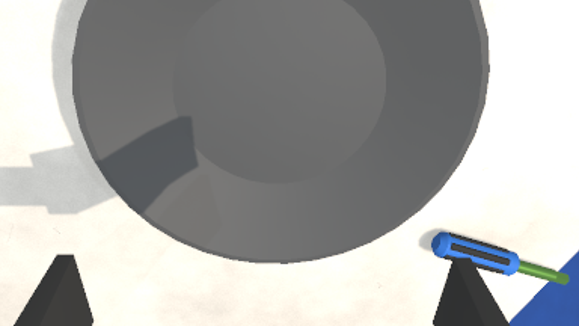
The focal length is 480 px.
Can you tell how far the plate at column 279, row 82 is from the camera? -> That's 22.3 cm.
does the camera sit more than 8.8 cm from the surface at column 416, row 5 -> Yes.
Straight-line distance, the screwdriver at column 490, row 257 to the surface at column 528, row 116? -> My estimate is 8.2 cm.
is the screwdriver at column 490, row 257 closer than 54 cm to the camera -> Yes.
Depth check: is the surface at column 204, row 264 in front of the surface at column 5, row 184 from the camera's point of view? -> No.
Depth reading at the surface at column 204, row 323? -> That's 31.3 cm.
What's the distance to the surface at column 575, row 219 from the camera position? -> It's 28.5 cm away.
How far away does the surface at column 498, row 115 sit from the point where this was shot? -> Around 24.5 cm.
